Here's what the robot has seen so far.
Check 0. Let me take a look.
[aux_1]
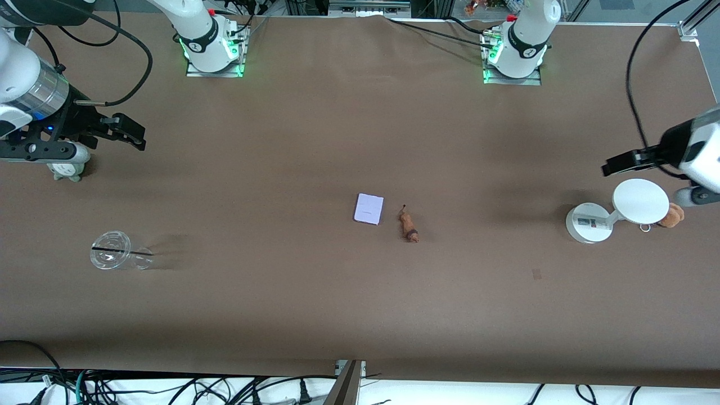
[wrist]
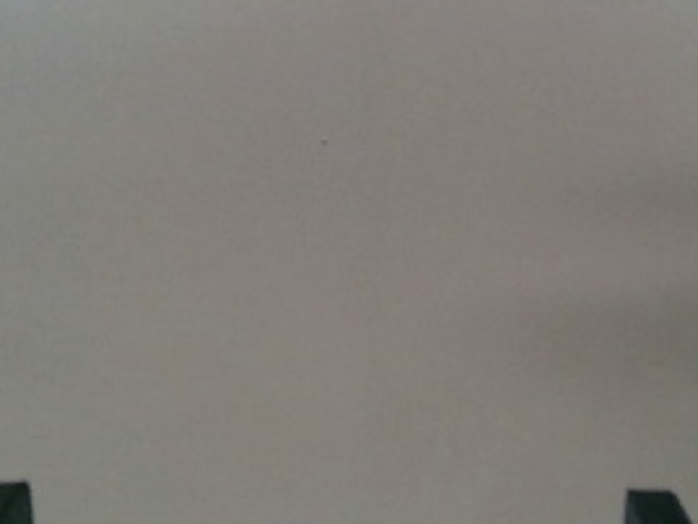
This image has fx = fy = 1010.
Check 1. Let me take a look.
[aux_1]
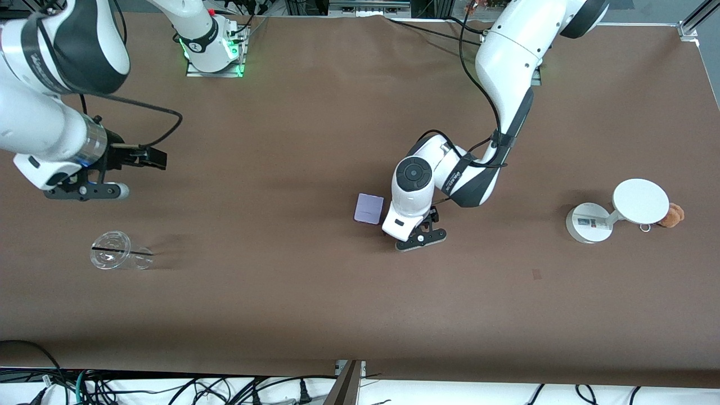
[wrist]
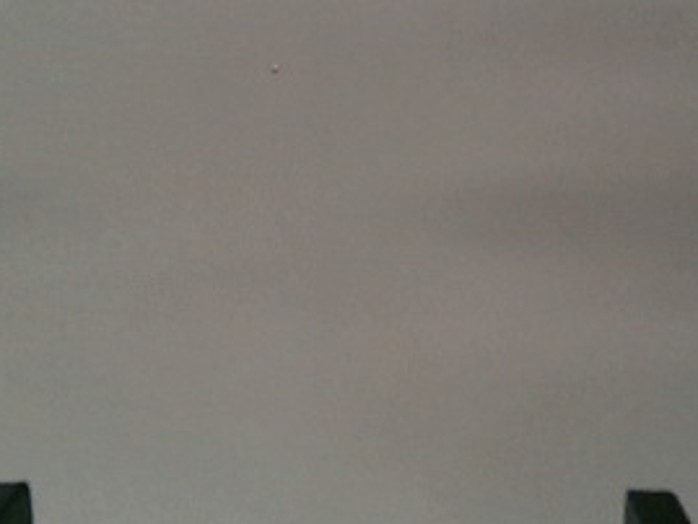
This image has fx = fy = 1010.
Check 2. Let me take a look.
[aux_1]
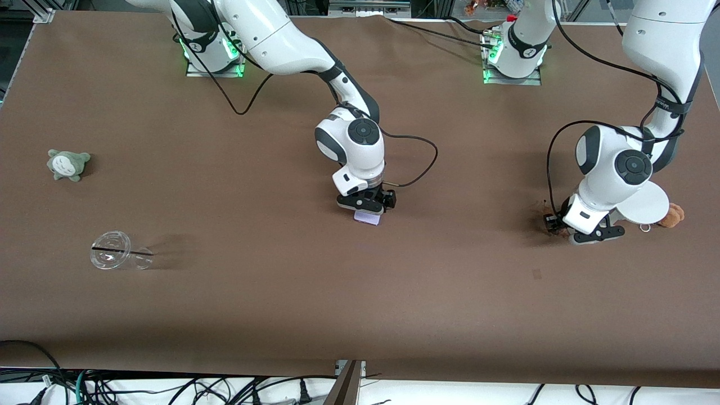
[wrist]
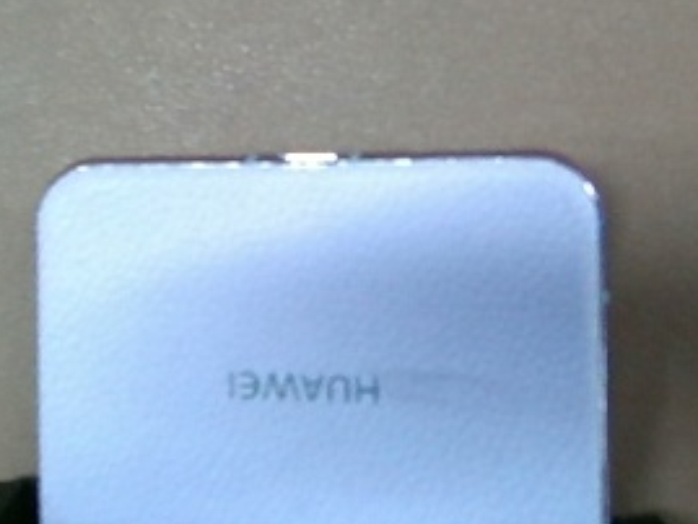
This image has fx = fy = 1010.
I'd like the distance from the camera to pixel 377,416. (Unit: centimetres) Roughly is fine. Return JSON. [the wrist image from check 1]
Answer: {"result_cm": 54}
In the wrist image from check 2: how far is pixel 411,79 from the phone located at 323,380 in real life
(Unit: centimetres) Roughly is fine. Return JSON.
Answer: {"result_cm": 4}
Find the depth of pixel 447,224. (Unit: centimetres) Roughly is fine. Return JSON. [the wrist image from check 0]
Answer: {"result_cm": 57}
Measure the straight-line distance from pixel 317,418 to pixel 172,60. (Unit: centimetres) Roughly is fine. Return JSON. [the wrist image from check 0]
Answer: {"result_cm": 23}
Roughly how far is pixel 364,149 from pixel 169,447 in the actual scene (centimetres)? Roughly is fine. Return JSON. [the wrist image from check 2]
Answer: {"result_cm": 5}
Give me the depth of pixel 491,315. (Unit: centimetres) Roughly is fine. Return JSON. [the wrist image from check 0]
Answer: {"result_cm": 59}
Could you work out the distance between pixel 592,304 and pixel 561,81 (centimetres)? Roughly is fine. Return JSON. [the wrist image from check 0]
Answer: {"result_cm": 13}
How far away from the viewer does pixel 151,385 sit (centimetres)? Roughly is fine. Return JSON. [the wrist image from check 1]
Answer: {"result_cm": 53}
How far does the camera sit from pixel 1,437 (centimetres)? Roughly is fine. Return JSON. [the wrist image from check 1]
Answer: {"result_cm": 55}
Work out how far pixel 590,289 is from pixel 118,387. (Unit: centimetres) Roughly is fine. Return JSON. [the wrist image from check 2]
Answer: {"result_cm": 6}
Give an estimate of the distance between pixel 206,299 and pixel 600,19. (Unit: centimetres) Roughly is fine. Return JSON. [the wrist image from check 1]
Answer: {"result_cm": 24}
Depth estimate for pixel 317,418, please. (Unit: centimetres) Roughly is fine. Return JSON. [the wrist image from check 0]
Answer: {"result_cm": 61}
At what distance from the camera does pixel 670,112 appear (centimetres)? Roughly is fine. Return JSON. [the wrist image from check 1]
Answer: {"result_cm": 46}
